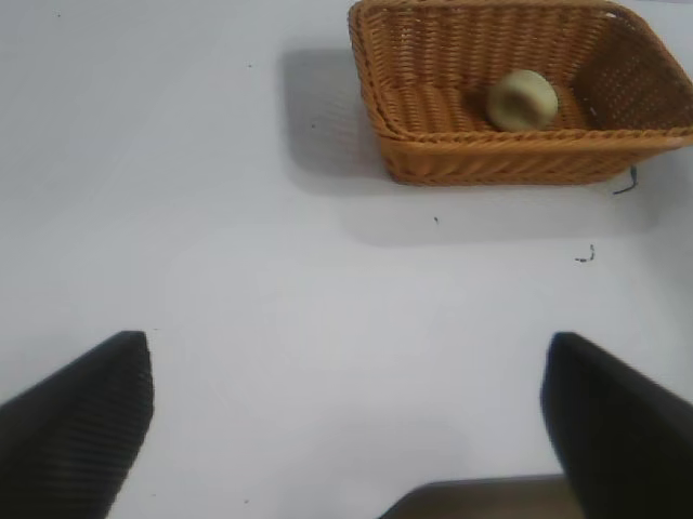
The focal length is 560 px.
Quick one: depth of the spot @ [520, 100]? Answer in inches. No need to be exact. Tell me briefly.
The spot @ [520, 100] appears at a camera distance of 18 inches.
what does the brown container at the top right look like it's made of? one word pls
Wicker
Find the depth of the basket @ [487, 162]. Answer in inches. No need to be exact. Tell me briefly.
The depth of the basket @ [487, 162] is 16 inches.
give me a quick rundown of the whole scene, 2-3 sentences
A brown woven basket sits on a white surface near the top right, with one pale, roundish object inside. The rest of the surface is mostly empty apart from a few small dark marks. Two blurry dark gripper fingers show at the lower left and right corners.
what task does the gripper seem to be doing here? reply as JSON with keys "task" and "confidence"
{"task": "picking up or placing a round object in a basket", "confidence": "low"}
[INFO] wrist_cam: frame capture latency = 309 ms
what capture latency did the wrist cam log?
The wrist cam logged a capture latency of 309 ms.
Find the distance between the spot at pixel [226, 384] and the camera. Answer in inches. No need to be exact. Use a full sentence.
The spot at pixel [226, 384] has a depth from the camera of 13 inches.
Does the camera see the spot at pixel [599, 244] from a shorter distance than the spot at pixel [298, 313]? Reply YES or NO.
NO
